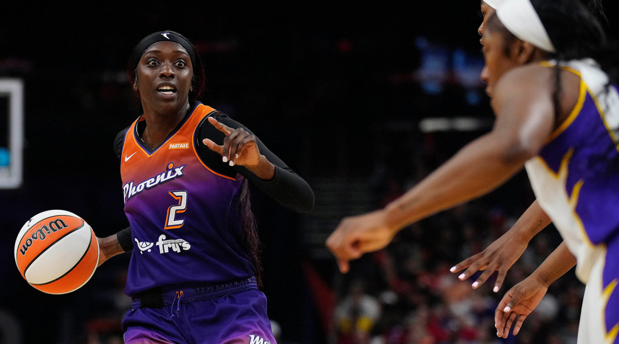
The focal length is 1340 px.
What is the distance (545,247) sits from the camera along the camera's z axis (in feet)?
75.5

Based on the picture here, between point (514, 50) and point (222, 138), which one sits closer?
point (514, 50)

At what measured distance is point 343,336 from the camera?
2155cm

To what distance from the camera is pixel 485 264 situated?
19.1 ft

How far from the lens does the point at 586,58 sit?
14.1 ft

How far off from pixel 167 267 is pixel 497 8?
195cm

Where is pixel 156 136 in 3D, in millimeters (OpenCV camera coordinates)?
(-782, -181, 6832)

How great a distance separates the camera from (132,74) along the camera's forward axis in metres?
7.20

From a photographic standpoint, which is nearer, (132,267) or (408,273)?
(132,267)

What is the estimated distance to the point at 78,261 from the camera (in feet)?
23.3

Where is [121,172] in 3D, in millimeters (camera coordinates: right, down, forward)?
(-975, 4, 6934)

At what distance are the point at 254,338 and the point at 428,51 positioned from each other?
1054 inches

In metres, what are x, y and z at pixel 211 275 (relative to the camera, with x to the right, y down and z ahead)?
(-0.45, 0.48, 6.19)

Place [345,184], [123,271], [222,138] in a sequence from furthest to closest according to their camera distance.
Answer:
[345,184] → [123,271] → [222,138]

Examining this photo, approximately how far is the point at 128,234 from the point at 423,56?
2491 centimetres

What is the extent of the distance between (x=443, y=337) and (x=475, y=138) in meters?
14.9

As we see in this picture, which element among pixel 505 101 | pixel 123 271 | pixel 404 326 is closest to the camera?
pixel 505 101

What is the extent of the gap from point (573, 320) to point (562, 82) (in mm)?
16233

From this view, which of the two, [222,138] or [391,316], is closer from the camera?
[222,138]

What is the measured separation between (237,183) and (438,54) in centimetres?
2669

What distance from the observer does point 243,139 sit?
532 cm

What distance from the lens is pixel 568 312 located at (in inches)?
798

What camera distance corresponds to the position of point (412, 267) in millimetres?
23234
